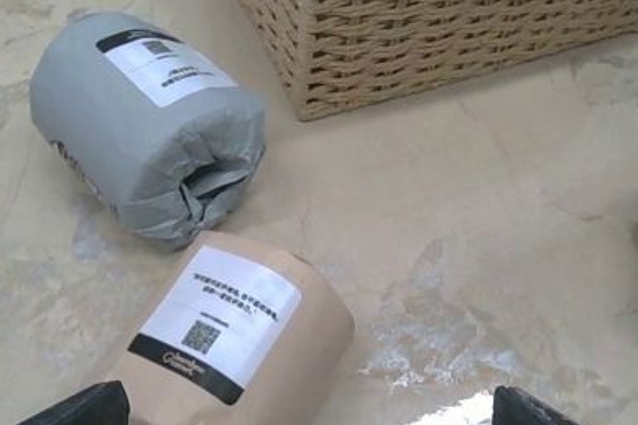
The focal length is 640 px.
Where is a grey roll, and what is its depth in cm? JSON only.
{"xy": [140, 112], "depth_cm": 36.3}
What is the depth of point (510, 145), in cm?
51.0
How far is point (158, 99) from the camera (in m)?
0.365
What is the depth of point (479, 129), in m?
0.514
